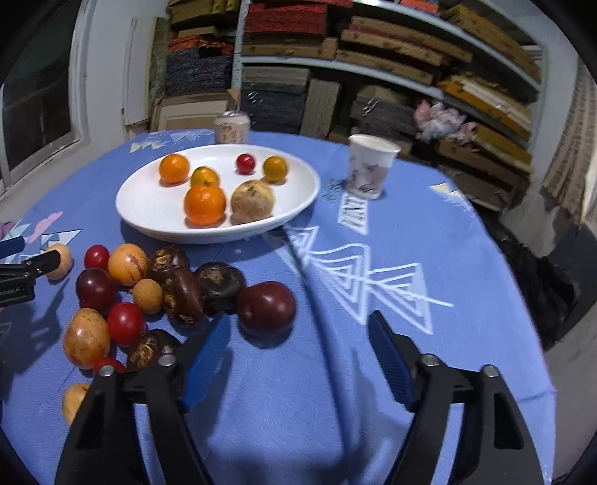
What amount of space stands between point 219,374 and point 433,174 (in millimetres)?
576

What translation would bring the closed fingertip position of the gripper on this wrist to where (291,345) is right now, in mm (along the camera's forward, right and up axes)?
(22, -7, -26)

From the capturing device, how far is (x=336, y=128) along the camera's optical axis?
1253mm

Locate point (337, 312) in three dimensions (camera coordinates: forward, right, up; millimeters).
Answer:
(162, 27, -41)

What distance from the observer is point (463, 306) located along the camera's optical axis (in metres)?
0.19

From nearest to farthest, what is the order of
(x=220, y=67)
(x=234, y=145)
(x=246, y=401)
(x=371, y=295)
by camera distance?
(x=246, y=401) < (x=371, y=295) < (x=234, y=145) < (x=220, y=67)

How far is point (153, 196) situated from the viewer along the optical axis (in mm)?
257

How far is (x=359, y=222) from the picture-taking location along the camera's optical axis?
27.4cm

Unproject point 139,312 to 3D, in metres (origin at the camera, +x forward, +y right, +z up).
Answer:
(0.129, -0.112, -0.040)

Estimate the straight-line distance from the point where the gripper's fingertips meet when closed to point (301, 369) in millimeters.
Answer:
39

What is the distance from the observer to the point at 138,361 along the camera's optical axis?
4.05 inches

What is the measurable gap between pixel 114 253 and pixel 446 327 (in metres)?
0.30

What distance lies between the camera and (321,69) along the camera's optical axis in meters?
0.99

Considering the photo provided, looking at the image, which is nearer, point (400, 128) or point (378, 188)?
point (378, 188)

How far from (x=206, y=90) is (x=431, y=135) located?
1385 mm

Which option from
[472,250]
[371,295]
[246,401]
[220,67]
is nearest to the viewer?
[246,401]

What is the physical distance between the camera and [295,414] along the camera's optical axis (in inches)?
4.50

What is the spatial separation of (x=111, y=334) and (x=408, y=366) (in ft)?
0.56

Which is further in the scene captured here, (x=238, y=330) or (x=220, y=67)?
(x=220, y=67)

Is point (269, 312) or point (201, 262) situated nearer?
point (269, 312)

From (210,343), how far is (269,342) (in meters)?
0.07

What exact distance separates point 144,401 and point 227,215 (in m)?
0.21

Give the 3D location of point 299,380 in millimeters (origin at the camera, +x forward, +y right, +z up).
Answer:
(132, 0, -80)

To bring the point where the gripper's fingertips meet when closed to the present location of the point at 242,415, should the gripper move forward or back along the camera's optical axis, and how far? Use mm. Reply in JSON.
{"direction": "back", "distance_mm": 20}

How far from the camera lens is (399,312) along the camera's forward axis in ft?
0.58

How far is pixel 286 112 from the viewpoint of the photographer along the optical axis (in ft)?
3.77

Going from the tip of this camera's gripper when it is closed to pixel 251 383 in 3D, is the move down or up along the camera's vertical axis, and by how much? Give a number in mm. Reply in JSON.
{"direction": "down", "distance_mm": 44}
